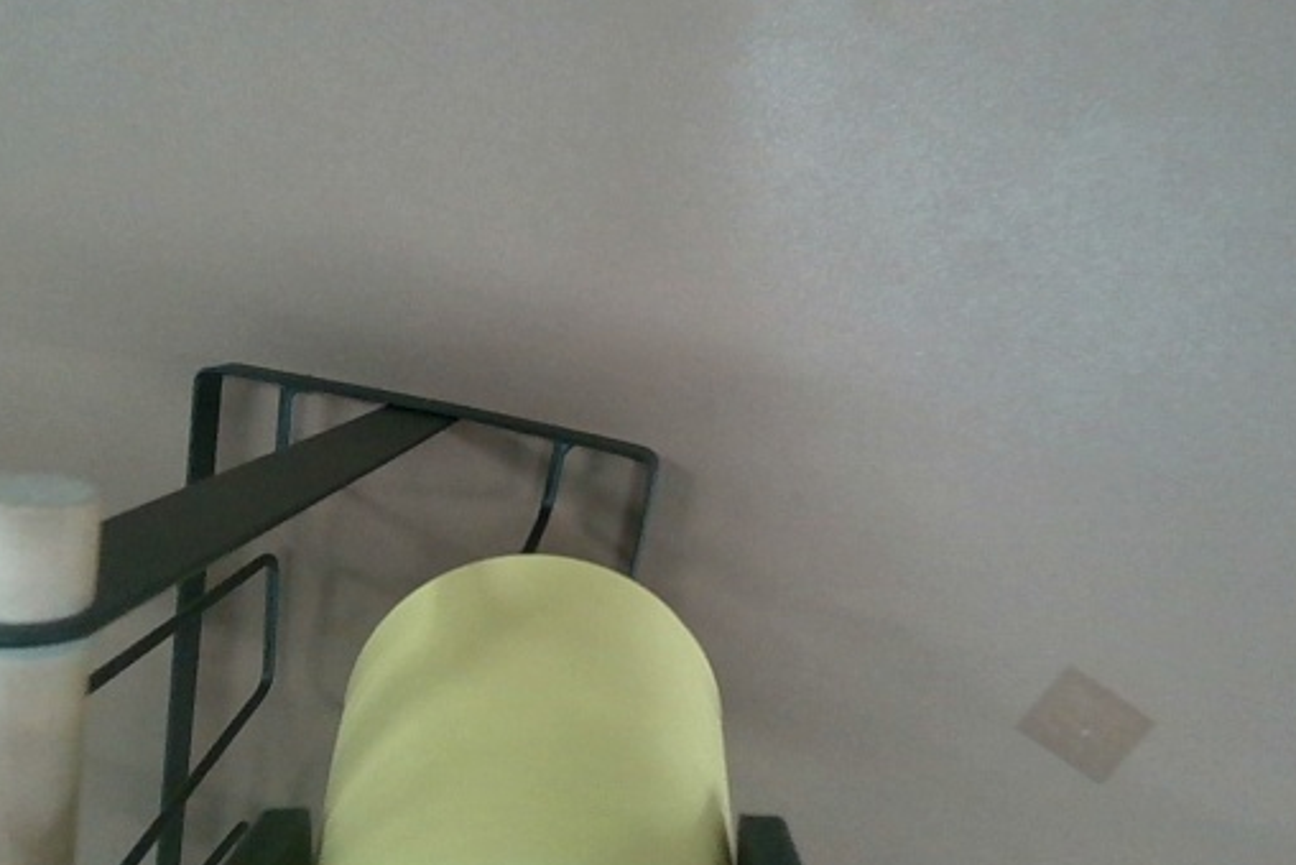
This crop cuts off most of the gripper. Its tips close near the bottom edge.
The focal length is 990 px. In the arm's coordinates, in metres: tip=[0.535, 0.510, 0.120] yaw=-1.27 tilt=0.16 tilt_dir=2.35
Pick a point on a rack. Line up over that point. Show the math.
Rack: pixel (414, 429)
Going straight down, the gripper lands at: (530, 858)
Error right in the image ~ -0.047 m
Error up in the image ~ 0.060 m
Image right, in the arm's axes = (cos(yaw), sin(yaw)) = (cos(-1.27), sin(-1.27)) = (0.296, -0.955)
Image up, in the arm's axes = (-sin(yaw), cos(yaw)) = (0.955, 0.296)
Move = error right * image right + error up * image up = -0.047 * (0.296, -0.955) + 0.060 * (0.955, 0.296) = (0.043, 0.063) m
New position = tip + move = (0.535, 0.510) + (0.043, 0.063) = (0.578, 0.573) m
Distance to move = sqrt(0.043**2 + 0.063**2) = 0.076 m
Lined up before moving (within 0.02 m)? 0.076 >= 0.02, so no
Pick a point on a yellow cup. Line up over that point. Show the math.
Yellow cup: pixel (526, 764)
Going straight down, the gripper lands at: (530, 858)
Error right in the image ~ 0.005 m
Error up in the image ~ 0.031 m
Image right, in the arm's axes = (cos(yaw), sin(yaw)) = (cos(-1.27), sin(-1.27)) = (0.296, -0.955)
Image up, in the arm's axes = (-sin(yaw), cos(yaw)) = (0.955, 0.296)
Move = error right * image right + error up * image up = 0.005 * (0.296, -0.955) + 0.031 * (0.955, 0.296) = (0.031, 0.004) m
New position = tip + move = (0.535, 0.510) + (0.031, 0.004) = (0.566, 0.514) m
Distance to move = sqrt(0.031**2 + 0.004**2) = 0.031 m
Lined up before moving (within 0.02 m)? 0.031 >= 0.02, so no
